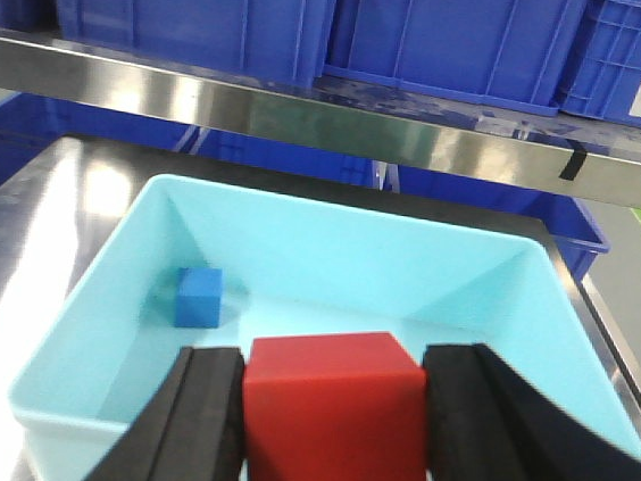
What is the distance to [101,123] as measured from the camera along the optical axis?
141.7cm

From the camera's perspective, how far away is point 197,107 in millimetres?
641

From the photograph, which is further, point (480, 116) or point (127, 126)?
point (127, 126)

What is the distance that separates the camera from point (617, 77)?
0.782m

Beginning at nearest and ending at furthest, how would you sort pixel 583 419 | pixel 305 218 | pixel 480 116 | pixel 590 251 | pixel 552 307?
pixel 583 419 → pixel 552 307 → pixel 305 218 → pixel 480 116 → pixel 590 251

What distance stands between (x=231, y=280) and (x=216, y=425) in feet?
1.324

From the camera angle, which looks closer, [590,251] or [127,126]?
[590,251]

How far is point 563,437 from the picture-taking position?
0.248 ft

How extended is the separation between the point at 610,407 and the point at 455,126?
39.1cm

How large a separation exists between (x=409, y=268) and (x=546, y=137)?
1.048 feet

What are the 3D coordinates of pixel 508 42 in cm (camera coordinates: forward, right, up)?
(75.7, 25.6, 26.9)

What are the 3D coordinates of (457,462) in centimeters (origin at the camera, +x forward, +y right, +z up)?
(7.7, 1.9, -3.0)

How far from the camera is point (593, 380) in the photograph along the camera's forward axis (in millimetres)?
344

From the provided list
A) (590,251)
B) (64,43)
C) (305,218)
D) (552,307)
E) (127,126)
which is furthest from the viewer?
(127,126)

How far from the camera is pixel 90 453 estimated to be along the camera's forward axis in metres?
0.269

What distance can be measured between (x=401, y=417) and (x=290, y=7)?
24.76 inches

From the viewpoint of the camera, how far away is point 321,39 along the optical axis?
67.1 centimetres

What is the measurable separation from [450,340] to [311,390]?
39.6 centimetres

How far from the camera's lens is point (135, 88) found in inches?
24.97

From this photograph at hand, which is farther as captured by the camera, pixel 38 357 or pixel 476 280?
pixel 476 280

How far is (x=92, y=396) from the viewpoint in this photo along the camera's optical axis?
35.6cm

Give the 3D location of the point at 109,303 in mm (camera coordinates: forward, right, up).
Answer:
(365, -136, -40)

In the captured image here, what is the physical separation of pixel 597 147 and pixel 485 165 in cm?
13.9
